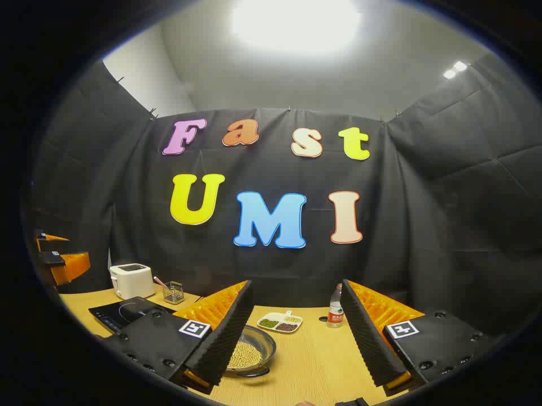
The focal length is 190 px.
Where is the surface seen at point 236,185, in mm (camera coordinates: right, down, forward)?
(-191, -109, 974)

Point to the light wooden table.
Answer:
(314,361)

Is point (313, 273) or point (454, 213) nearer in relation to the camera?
point (454, 213)

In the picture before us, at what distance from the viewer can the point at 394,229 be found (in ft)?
2.446

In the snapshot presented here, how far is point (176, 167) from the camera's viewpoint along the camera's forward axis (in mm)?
1038

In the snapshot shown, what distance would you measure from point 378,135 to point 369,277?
1.047 metres

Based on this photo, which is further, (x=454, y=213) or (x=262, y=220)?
(x=262, y=220)

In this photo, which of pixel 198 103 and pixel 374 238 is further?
pixel 198 103

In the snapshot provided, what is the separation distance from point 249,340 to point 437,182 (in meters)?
1.037

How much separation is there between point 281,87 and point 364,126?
152.5 cm

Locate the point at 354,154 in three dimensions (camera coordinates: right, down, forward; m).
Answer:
(0.492, -0.342, 0.974)

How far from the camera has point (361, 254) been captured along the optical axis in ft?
2.674

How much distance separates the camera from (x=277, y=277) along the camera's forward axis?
830 millimetres

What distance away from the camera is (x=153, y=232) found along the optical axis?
0.929 m

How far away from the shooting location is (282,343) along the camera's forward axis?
1.424 ft

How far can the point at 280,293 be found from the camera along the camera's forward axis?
0.807 meters

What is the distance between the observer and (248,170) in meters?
0.998

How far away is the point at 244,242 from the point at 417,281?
85.4 centimetres

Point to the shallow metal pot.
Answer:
(249, 352)
